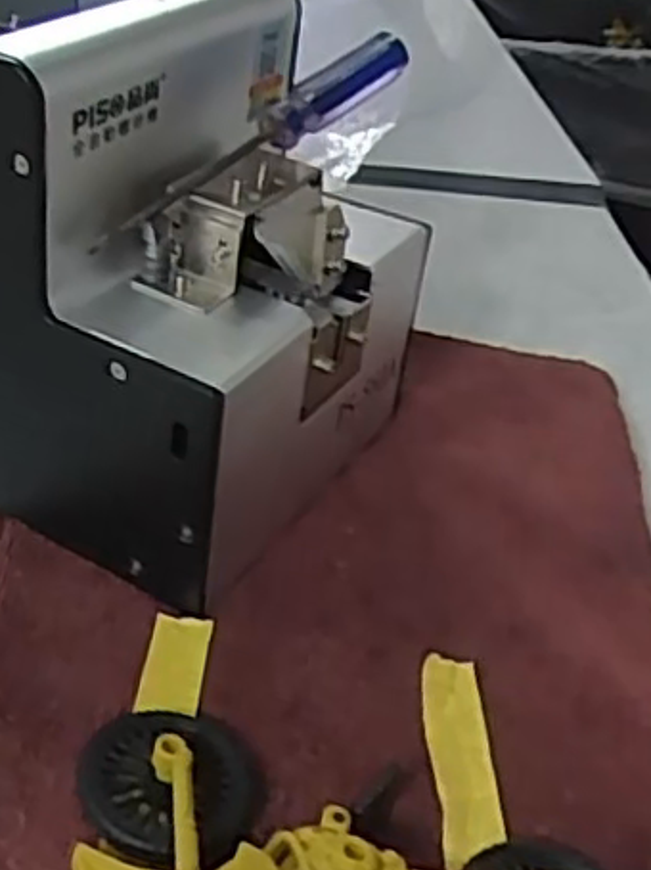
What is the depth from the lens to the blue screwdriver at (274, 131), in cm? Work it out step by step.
Opposite edges: (91, 253), (405, 44)
Physical span across the line of sight ≈ 10.7 cm
Apparent span = sqrt((405 - 91)^2 + (253 - 44)^2) = 377 px
Focal length ≈ 1080 px
Depth = focal length * physical span / apparent span = 1080 * 10.7 / 377 = 30.7 cm
